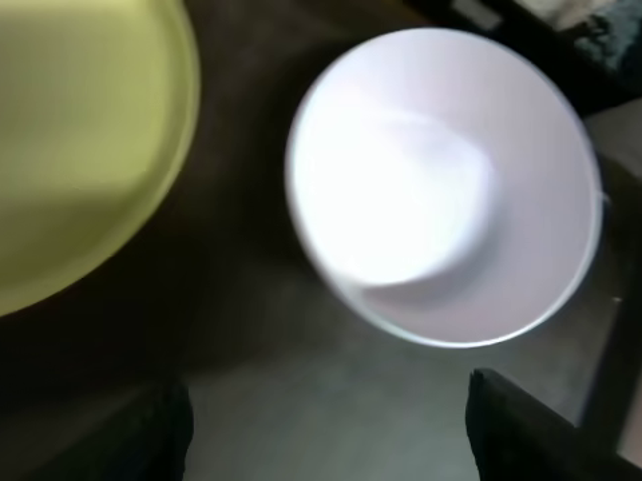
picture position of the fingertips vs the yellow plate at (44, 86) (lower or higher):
lower
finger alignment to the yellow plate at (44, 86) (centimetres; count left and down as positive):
[+11.5, -5.1]
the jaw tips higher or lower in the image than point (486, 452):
higher
